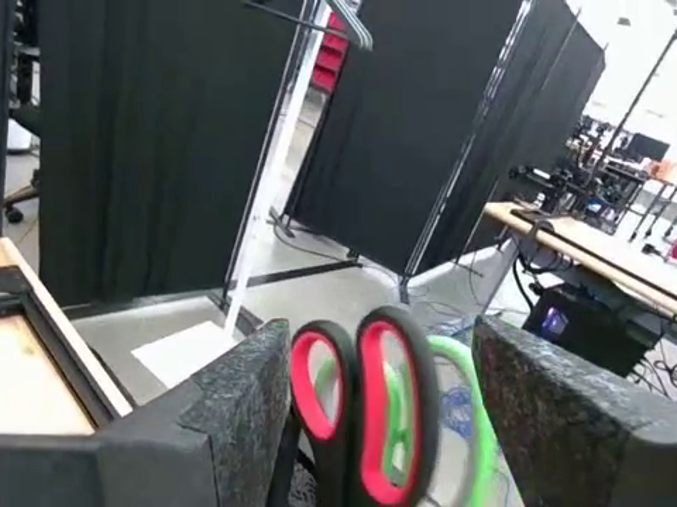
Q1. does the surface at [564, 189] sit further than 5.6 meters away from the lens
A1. no

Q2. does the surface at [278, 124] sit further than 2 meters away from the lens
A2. no

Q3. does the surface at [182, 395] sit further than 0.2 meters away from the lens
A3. no

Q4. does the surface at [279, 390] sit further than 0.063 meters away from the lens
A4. yes

